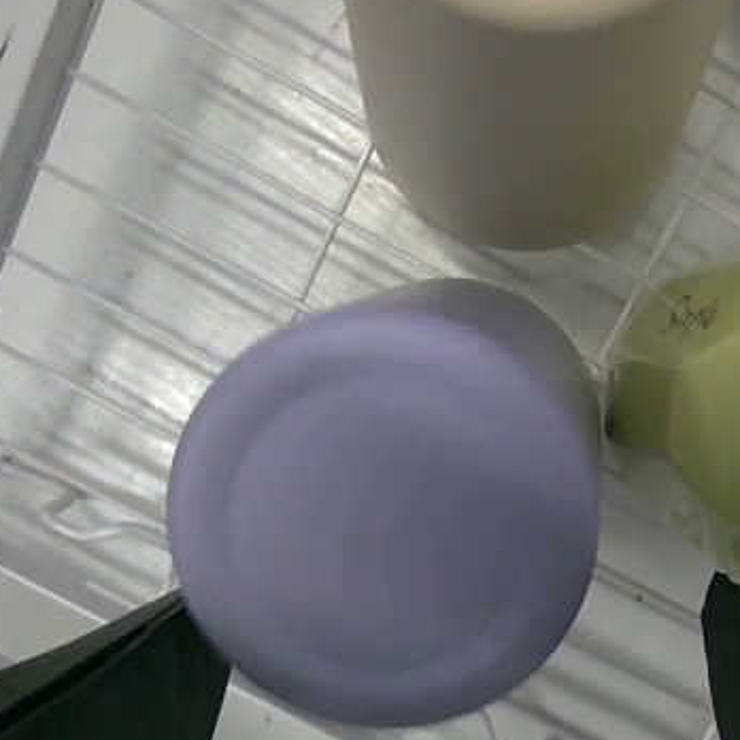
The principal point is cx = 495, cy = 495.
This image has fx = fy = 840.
Query: Could you estimate how far the tan cup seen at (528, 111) is from the gripper's fingertips in each direction? Please give signed x, y, z in centimetres, where the axes are x right, y down, z forward.
Result: (1.1, -8.0, -1.6)
